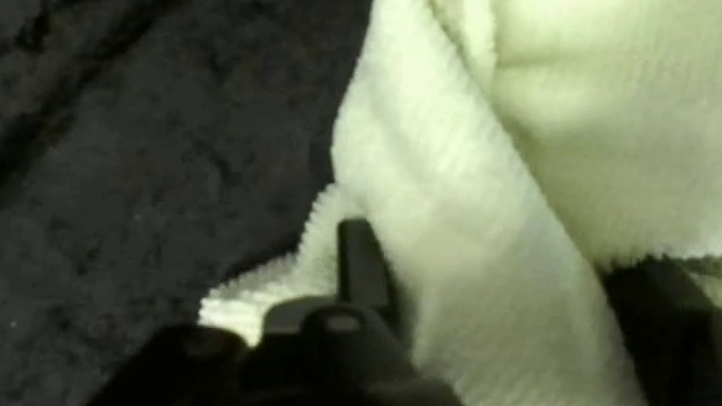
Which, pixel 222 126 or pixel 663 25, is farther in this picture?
pixel 222 126

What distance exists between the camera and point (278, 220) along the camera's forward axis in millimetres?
193

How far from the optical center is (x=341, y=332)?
12.5 centimetres

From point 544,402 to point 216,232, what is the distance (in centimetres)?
8.5

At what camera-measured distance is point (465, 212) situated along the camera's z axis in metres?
0.139

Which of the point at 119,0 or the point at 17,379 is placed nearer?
the point at 119,0

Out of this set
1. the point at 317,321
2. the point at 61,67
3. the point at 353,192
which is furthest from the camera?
the point at 61,67

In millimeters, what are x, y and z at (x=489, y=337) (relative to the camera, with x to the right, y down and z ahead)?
(19, 20, 137)

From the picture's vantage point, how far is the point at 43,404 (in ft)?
0.710

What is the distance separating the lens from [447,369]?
13.7cm

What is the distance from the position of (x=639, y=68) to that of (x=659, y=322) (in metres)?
0.040

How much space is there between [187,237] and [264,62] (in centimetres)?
4.4

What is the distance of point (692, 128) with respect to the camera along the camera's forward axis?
0.144m

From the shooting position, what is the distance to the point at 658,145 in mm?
145

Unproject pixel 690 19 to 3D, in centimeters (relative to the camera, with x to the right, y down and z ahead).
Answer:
(5.2, -2.9, 14.5)

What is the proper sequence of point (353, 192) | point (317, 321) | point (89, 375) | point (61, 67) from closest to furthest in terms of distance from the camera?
point (317, 321) < point (353, 192) < point (61, 67) < point (89, 375)

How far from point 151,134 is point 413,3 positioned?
0.223ft

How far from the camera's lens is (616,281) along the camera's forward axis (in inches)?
6.27

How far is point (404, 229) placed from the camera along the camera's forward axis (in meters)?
0.144

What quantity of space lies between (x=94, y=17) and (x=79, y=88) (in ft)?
0.050

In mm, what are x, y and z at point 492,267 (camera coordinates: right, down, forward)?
(20, 10, 138)

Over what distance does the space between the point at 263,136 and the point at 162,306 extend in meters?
0.048

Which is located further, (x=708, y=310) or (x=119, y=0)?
(x=119, y=0)
